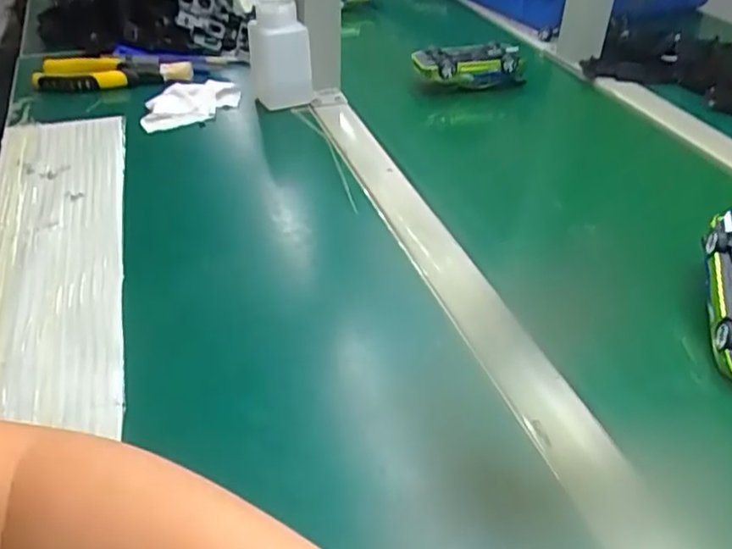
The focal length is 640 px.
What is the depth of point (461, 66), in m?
0.726
